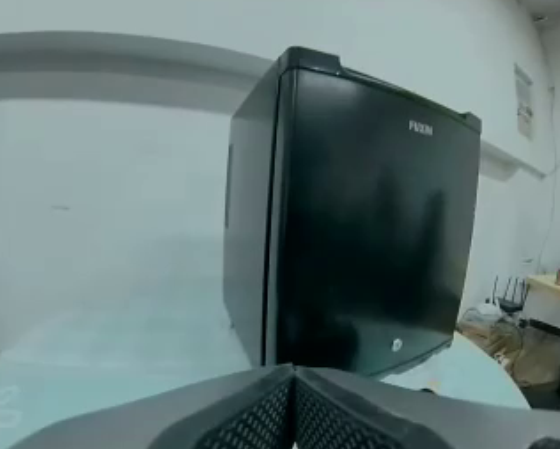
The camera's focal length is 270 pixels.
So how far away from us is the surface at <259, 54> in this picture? 28.5 in.
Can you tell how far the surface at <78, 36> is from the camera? 21.8 in.
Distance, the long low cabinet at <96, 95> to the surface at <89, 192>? Not visible.
